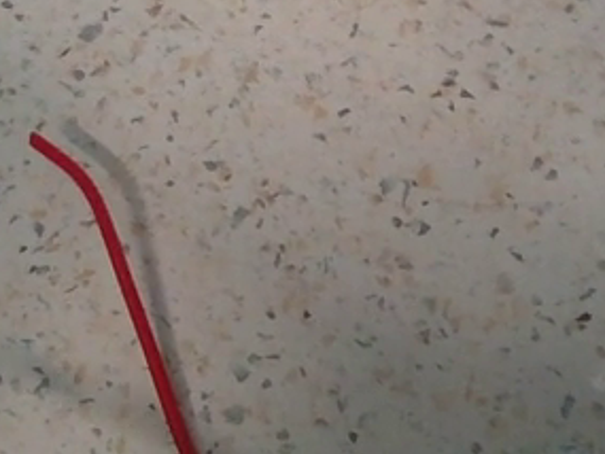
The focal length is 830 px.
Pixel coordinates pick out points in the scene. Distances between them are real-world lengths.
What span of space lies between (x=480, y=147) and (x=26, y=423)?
0.095 metres

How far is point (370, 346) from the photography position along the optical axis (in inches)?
5.50

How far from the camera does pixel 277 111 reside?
15.8 cm

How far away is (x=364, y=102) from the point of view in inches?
6.09

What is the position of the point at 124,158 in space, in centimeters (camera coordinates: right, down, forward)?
(-3.4, -1.3, 16.2)

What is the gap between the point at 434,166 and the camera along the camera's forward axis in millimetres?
148

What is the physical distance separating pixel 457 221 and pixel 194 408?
0.056m

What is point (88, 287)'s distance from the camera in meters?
0.155

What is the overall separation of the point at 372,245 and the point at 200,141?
0.130 feet

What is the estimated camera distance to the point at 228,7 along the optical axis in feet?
0.552

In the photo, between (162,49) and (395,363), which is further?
(162,49)

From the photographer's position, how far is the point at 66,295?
15.5cm

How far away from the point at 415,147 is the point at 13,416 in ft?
0.285

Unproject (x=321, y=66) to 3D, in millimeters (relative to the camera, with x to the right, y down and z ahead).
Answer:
(4, -30, 159)

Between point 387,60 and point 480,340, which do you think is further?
point 387,60

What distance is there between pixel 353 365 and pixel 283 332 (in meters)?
0.014

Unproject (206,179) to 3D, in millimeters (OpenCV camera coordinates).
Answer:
(-18, -9, 157)

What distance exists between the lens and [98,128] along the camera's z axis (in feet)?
0.542

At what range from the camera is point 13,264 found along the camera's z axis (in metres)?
0.159

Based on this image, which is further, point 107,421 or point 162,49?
point 162,49

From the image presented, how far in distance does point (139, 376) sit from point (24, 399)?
0.073ft
